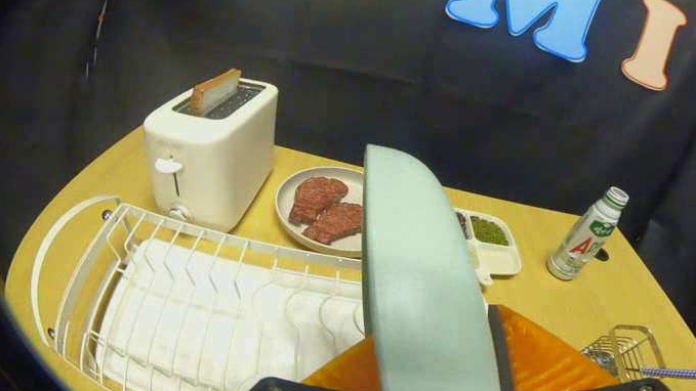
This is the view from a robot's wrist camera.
Give me the range from the camera to the spot at pixel (563, 59). Give it in cm. -> ~59.0 cm
Which has more distance from the camera: the wooden table at (590, 299) or the white toaster at (210, 150)? -> the wooden table
I'd like to know the distance between the bottle at (585, 235) and the wooden table at (590, 299). Give it in cm. -> ~13.4 cm
Give me the depth of the spot at pixel (644, 142). Give it in cm. -> ~66.1 cm
What is the distance between the camera and the spot at pixel (613, 91), in cm? -> ~60.5 cm
What's the range from the camera to the bottle at (585, 235), in cm? -> ~40.7 cm
